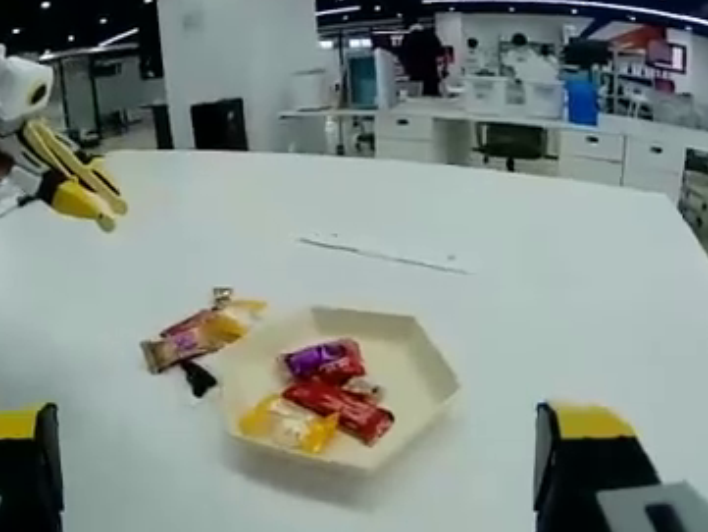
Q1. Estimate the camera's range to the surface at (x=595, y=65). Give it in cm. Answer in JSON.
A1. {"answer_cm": 442.5}

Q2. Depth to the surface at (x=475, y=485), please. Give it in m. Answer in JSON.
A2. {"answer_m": 0.276}

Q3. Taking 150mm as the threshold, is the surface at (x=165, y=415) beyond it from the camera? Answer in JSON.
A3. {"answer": true}

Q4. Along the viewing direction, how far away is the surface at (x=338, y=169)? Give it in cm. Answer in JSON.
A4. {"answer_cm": 116.0}

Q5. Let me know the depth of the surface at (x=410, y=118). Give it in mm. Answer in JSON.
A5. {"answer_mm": 2405}

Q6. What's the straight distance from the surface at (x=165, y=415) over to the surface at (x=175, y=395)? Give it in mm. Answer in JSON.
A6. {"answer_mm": 28}

